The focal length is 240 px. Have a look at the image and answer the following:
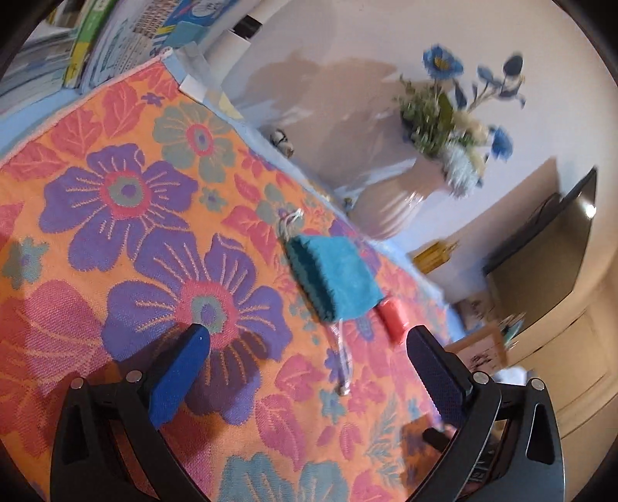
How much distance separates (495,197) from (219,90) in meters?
0.622

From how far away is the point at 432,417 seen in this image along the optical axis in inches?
8.84

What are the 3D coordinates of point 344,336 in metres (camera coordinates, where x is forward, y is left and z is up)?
(0.196, -0.033, -0.068)

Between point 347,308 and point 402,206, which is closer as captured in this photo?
point 347,308

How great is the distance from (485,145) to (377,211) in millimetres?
267

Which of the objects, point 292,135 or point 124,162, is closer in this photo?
point 124,162

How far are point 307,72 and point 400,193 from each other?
0.789ft

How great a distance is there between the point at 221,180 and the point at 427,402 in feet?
1.141

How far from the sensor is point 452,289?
70.4 centimetres

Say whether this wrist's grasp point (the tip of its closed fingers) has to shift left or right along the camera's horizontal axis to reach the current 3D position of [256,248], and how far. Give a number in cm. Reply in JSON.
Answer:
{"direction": "left", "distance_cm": 3.8}

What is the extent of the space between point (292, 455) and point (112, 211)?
0.173m

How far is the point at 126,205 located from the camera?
0.366 feet

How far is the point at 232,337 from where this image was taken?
123mm

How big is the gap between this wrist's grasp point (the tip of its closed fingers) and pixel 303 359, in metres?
0.039

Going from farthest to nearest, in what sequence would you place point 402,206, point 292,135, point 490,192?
point 490,192 > point 292,135 > point 402,206

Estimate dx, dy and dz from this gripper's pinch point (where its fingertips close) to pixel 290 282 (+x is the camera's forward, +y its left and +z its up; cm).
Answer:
(5.5, 1.2, 1.5)

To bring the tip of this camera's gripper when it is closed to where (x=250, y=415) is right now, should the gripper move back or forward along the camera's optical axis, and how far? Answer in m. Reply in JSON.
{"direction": "back", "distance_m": 0.029}

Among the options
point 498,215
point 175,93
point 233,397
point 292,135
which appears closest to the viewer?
point 233,397

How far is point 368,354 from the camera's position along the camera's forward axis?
207 mm

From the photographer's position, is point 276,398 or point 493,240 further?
point 493,240

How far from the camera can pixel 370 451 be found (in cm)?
13.4

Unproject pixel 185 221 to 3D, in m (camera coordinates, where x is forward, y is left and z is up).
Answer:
(0.141, 0.080, 0.024)

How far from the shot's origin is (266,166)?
0.259 metres

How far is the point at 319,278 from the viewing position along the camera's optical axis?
18.7 centimetres

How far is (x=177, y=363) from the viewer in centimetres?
7.5

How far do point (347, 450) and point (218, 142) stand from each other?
11.37 inches

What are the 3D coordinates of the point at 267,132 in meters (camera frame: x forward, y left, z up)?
(0.339, 0.063, 0.201)
